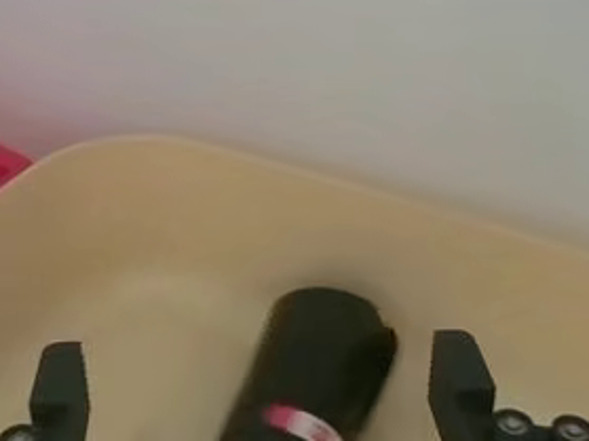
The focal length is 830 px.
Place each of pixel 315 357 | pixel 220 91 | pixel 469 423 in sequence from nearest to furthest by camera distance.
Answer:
pixel 469 423 < pixel 315 357 < pixel 220 91

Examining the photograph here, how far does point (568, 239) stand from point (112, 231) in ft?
0.630

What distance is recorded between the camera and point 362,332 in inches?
12.90

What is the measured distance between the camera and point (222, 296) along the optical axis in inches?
14.82

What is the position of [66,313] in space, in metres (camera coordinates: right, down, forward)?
(-0.101, 0.041, 0.362)

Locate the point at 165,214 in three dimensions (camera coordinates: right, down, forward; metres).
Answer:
(-0.057, -0.003, 0.366)

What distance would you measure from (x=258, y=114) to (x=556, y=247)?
0.139 metres

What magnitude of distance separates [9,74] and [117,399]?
0.189 metres

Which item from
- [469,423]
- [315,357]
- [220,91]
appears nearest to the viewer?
[469,423]

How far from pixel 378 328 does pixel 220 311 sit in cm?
7.7

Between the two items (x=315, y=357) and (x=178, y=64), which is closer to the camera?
(x=315, y=357)

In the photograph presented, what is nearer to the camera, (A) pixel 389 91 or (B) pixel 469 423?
(B) pixel 469 423

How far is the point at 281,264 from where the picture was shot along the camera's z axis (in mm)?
358

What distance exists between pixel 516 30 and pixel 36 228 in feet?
0.664

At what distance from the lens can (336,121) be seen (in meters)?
0.355

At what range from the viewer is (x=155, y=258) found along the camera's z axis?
379mm

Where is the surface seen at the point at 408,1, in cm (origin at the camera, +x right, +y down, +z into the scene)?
(4.2, -8.2, 30.9)

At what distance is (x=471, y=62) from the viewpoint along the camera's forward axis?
0.312 meters

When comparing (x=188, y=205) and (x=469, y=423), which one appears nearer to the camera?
(x=469, y=423)

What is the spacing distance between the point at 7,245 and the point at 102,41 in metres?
0.116

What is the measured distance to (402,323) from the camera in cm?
34.9

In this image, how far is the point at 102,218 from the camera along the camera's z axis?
36.1cm

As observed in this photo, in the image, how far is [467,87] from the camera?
320mm
